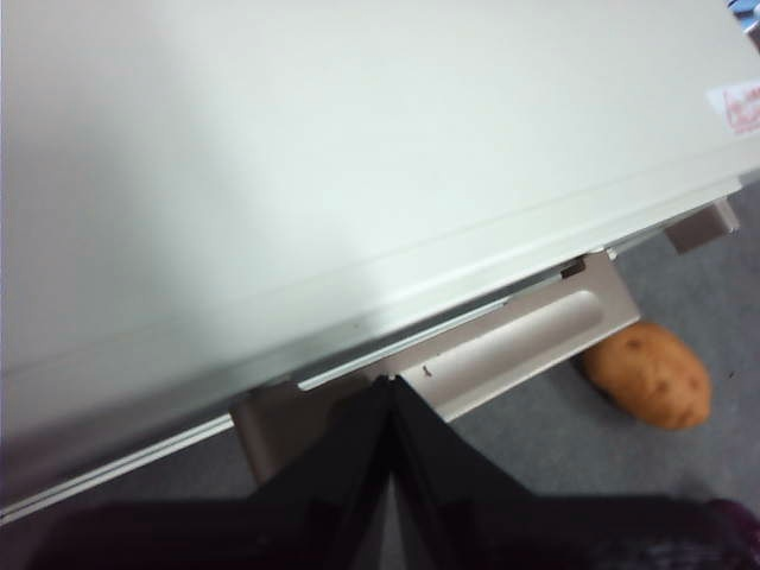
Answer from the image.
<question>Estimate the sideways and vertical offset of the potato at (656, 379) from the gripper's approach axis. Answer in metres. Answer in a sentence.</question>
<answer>The in-plane displacement from the gripper axis to the potato at (656, 379) amounts to 0.177 metres to the right and 0.114 metres down.</answer>
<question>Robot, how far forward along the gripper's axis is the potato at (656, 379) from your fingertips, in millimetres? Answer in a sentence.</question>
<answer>The forward distance from the fingertips along the approach axis to the potato at (656, 379) is 212 millimetres.</answer>
